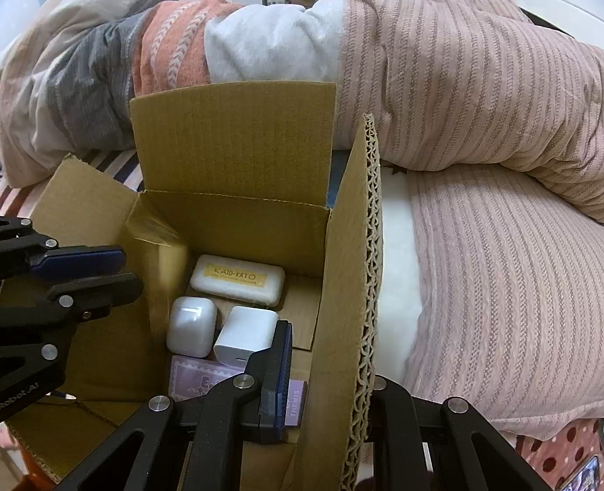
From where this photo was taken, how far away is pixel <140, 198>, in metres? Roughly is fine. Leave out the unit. 0.17
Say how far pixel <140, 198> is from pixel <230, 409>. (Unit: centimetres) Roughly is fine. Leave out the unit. 17
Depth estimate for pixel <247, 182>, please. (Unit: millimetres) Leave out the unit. 161
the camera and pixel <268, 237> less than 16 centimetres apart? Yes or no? no
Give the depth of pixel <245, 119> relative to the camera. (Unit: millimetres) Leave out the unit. 136
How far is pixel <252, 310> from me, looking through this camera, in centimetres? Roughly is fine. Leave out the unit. 21
